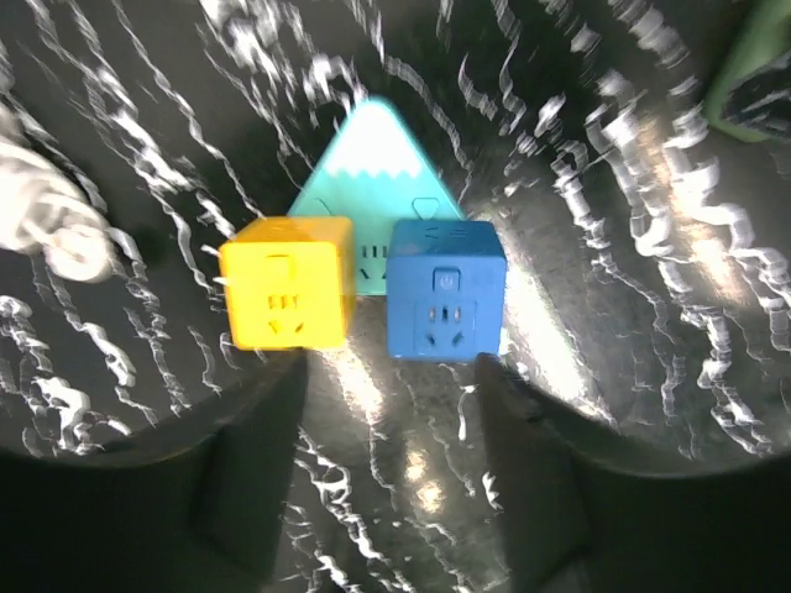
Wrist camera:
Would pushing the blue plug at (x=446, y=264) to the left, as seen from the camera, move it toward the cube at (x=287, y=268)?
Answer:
yes
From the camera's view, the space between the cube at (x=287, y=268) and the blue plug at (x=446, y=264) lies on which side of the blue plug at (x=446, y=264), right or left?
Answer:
left
